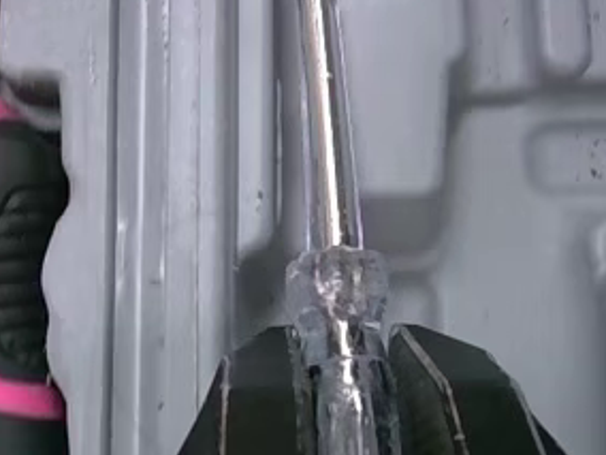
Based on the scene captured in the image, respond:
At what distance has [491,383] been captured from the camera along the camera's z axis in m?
0.077

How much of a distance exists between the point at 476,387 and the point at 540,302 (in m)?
0.046

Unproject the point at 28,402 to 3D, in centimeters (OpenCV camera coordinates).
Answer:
(-3.6, 2.3, 10.7)

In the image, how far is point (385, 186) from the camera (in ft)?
0.367

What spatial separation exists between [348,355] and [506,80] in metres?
0.052

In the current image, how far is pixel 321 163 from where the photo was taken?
0.111 metres

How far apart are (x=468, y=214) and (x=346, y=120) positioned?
0.024 m

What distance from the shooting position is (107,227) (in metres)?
0.112

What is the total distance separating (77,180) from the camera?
11.4 centimetres

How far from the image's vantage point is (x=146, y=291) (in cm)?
11.0

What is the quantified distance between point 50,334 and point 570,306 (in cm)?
7.2

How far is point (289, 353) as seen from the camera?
8.6 centimetres

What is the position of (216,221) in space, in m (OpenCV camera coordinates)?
(-0.011, -0.001, 0.111)

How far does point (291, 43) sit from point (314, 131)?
0.017 meters

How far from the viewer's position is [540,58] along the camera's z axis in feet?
0.408

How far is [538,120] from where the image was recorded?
124 mm

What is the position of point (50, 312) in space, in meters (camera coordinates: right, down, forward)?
(-0.034, 0.011, 0.110)

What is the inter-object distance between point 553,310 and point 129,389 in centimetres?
6.0
